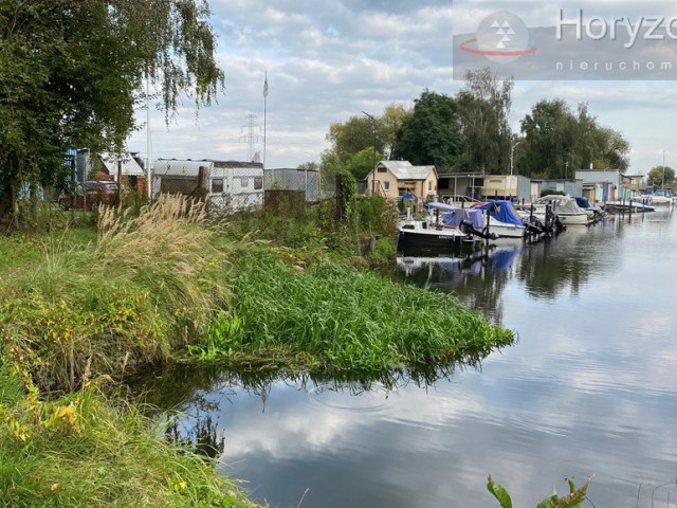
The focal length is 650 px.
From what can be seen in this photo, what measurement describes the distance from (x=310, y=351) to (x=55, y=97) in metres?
7.31

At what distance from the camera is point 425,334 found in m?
9.06

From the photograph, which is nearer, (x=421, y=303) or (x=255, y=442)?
(x=255, y=442)

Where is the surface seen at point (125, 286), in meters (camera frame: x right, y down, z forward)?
(-2.43, 0.37, 7.26)

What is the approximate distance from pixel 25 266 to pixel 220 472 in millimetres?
5348

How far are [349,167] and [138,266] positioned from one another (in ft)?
170

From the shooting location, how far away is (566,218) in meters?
42.0

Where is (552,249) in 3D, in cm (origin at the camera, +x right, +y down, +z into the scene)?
(870, -19, 2705)

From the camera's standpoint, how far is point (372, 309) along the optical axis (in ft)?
31.8

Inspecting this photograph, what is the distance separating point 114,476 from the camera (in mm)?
3623

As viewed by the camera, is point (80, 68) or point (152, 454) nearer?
point (152, 454)

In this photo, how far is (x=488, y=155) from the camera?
201 feet

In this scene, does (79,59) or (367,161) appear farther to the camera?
(367,161)

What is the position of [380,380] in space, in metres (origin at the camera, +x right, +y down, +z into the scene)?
(0.51, 1.56, 8.05)

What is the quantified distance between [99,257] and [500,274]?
44.4 feet

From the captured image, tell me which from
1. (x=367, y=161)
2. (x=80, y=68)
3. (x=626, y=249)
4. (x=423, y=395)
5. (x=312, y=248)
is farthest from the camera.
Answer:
(x=367, y=161)

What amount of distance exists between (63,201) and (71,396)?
36.2 feet

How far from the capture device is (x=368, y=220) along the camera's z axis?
19990mm

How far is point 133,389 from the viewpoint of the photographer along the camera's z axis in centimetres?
686

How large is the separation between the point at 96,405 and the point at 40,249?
274 inches

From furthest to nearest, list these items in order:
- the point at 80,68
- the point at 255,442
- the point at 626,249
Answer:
the point at 626,249, the point at 80,68, the point at 255,442

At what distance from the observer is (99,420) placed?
4251 mm

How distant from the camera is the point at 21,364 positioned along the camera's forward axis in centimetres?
581
